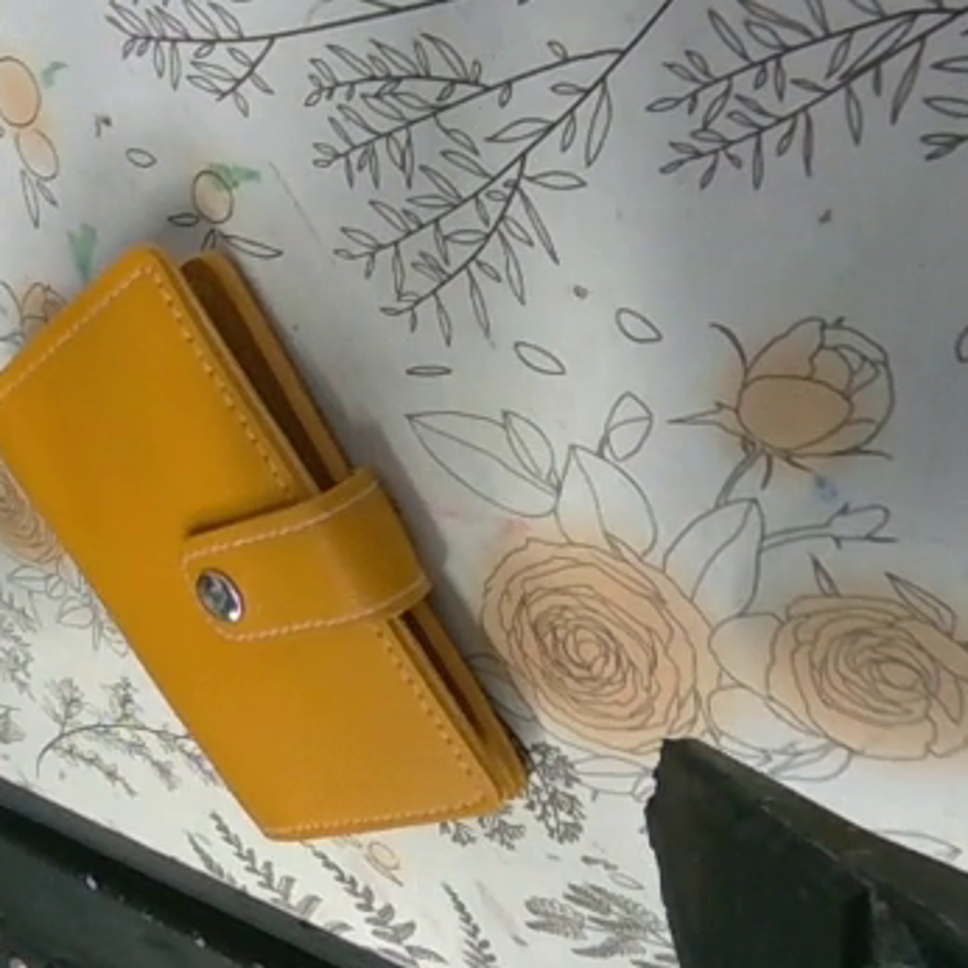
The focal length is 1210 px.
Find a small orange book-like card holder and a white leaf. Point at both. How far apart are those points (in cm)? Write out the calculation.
Small orange book-like card holder: pixel (230, 535), depth ~ 19.3 cm
White leaf: pixel (717, 549), depth ~ 15.9 cm
Gap across the image ~ 6.6 cm
Depth gap = 19.3 - 15.9 = 3.4 cm
Straight-line distance = sqrt(gap across the image**2 + depth gap**2) = sqrt(6.6**2 + 3.4**2) = 7.4 cm
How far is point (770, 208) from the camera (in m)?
0.13
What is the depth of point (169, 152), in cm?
18.2
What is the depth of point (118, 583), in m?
0.23
